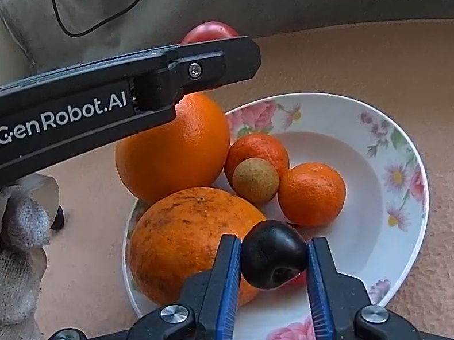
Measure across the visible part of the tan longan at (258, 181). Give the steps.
True size ~ 2.5 cm
Edge pixels: (236, 168), (276, 192)
Size in pixels = sqrt((276 - 236)**2 + (192 - 168)**2) = 47 px
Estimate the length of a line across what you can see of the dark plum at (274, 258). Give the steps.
True size ~ 2.3 cm
Edge pixels: (253, 226), (289, 281)
Size in pixels = sqrt((289 - 253)**2 + (281 - 226)**2) = 66 px
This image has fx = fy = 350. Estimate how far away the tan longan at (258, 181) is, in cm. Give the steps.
Depth = focal length * true size / size in pixels = 350 * 2.5 / 47 = 18.6 cm
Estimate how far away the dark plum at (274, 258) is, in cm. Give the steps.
Depth = focal length * true size / size in pixels = 350 * 2.3 / 66 = 12.2 cm
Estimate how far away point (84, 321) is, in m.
0.198
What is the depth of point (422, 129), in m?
0.223
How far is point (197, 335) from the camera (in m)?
0.074
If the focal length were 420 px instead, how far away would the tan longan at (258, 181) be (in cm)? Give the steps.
Depth = focal length * true size / size in pixels = 420 * 2.5 / 47 = 22.3 cm
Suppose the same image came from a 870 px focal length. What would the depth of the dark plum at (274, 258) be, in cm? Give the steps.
Depth = focal length * true size / size in pixels = 870 * 2.3 / 66 = 30.3 cm
